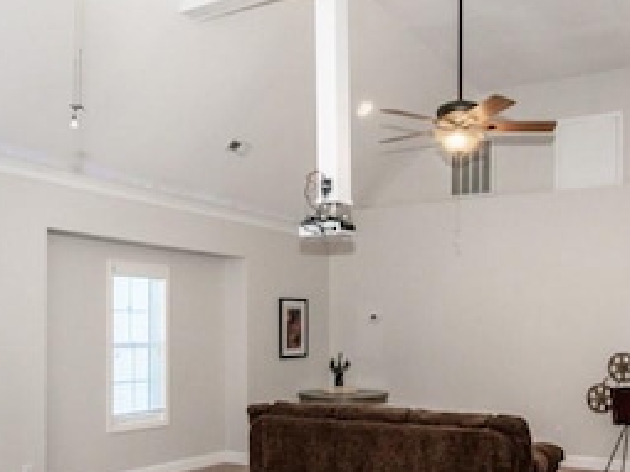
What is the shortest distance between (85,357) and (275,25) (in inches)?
127

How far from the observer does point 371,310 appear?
928 cm

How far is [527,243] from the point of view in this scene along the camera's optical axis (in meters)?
8.35

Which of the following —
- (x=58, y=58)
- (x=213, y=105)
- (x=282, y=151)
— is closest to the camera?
(x=58, y=58)

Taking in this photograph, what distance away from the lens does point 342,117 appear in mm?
4784

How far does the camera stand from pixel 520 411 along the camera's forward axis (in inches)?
322

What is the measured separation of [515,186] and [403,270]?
157 centimetres

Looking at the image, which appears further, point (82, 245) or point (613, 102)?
point (613, 102)

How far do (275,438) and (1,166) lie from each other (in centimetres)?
284

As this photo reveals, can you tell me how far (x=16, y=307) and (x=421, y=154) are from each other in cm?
514

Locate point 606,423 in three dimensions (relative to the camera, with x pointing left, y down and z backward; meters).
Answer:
(-2.93, 1.91, -7.67)

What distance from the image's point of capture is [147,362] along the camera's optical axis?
727 centimetres

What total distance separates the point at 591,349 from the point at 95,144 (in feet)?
17.3

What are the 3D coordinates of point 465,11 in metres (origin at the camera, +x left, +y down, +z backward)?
(-1.31, -1.94, -7.03)

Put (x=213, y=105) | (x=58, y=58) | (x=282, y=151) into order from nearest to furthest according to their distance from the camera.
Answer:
(x=58, y=58)
(x=213, y=105)
(x=282, y=151)

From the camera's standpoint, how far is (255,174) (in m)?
7.74

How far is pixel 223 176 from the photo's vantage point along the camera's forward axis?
7461 mm

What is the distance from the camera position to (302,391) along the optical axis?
8443 millimetres

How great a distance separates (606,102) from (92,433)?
6063mm

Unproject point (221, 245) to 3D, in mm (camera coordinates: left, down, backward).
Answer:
(978, 122, -7873)

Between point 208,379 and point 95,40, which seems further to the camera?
point 208,379

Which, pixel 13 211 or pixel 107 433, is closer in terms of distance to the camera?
pixel 13 211

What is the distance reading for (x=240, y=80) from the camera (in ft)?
21.2
